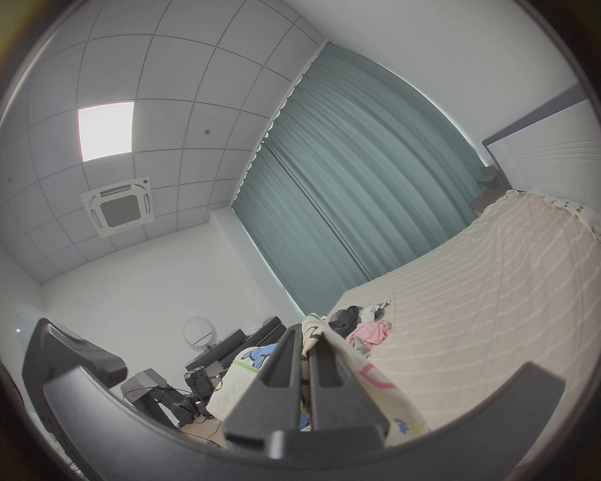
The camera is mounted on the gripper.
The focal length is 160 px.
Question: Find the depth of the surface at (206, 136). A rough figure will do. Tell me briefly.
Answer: 1.7 metres or so.

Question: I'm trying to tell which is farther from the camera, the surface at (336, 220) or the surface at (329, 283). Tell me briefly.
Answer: Looks like the surface at (329, 283).

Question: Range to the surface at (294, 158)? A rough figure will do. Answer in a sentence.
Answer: It's about 2.1 metres away.

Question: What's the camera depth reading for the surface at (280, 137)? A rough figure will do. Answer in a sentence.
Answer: The surface at (280, 137) sits about 2.1 metres away.

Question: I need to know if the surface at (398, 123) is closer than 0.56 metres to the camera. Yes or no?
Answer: no

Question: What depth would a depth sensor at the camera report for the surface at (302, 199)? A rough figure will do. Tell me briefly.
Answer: Around 2.2 metres.

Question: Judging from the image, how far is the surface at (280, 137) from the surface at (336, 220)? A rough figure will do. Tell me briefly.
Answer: Approximately 1.4 metres.

